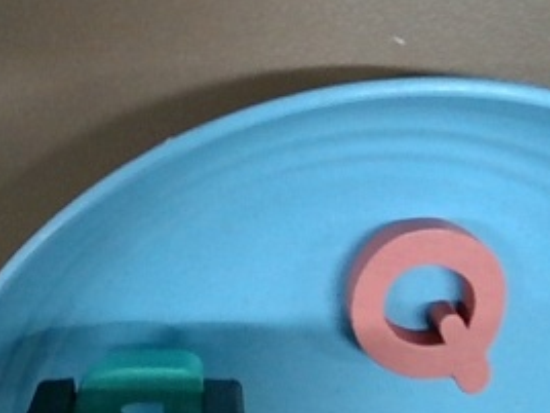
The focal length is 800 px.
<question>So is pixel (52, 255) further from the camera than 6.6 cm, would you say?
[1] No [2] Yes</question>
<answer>2</answer>
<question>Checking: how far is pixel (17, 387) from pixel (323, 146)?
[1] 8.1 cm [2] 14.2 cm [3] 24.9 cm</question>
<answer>1</answer>
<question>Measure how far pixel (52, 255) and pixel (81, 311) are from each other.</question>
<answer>2.3 cm</answer>
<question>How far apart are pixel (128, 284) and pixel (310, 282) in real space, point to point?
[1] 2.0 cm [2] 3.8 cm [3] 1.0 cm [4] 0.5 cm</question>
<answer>2</answer>
